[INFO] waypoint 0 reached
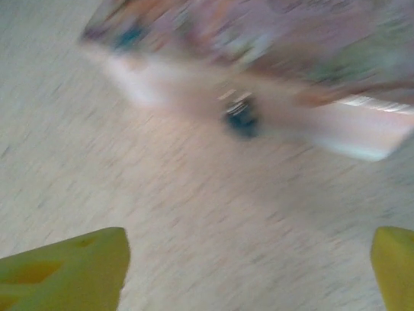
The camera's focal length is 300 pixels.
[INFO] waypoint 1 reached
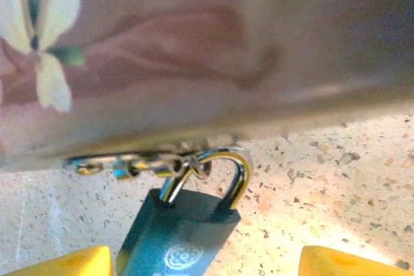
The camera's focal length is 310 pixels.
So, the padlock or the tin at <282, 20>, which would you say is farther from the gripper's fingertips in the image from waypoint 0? The tin.
